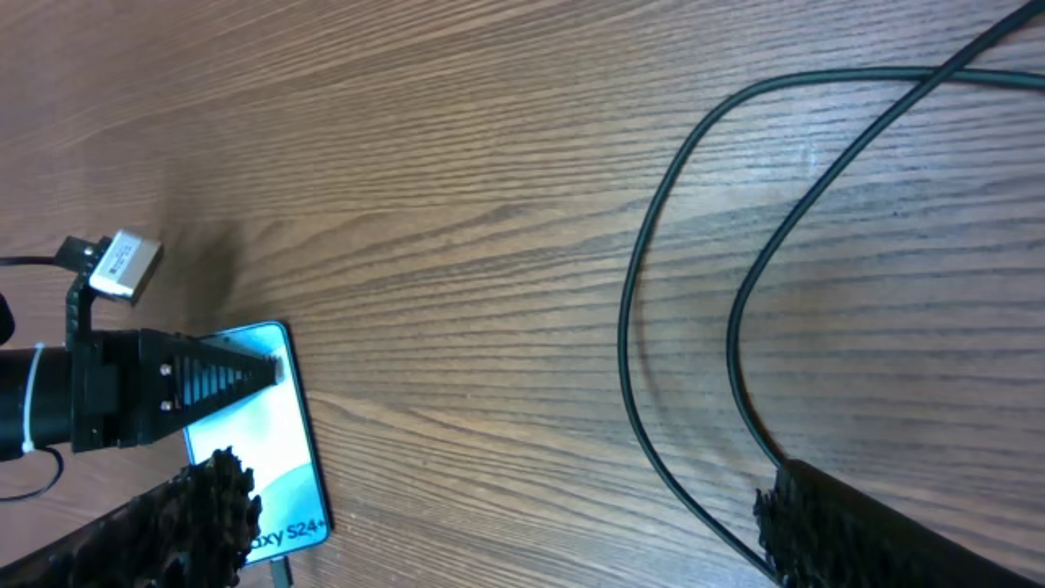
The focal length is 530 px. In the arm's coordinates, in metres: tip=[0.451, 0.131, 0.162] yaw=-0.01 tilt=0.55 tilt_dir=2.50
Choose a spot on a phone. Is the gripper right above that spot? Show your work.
Phone: pixel (258, 425)
Spot straight below the gripper: (681, 329)
Gap right in the image ≈ -0.280 m
Gap up in the image ≈ -0.090 m
Image right, in the arm's axes = (cos(yaw), sin(yaw)) = (cos(-0.01), sin(-0.01)) = (1.000, -0.010)
Image up, in the arm's axes = (-sin(yaw), cos(yaw)) = (0.010, 1.000)
Move = gap right · image right + gap up · image up = -0.280 · (1.000, -0.010) + (-0.090) · (0.010, 1.000) = (-0.281, -0.087) m
Target = tip + move = (0.451, 0.131) + (-0.281, -0.087) = (0.170, 0.044) m
Length of the move = √((-0.281)² + (-0.087)²) = 0.294 m
Lined up (within 0.02 m)? 0.294 ≥ 0.02, so no
